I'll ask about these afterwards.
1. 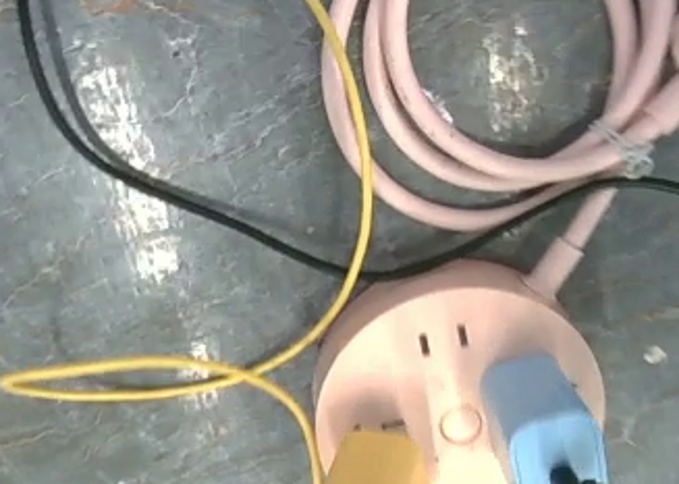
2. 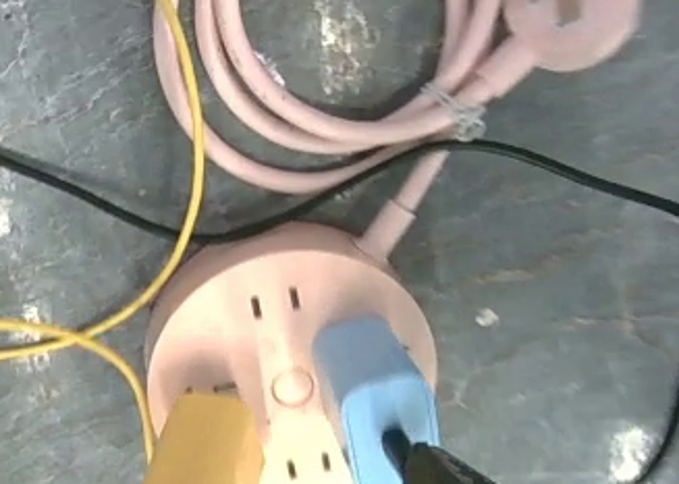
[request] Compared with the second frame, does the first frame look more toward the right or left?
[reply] Left.
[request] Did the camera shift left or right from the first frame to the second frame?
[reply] Right.
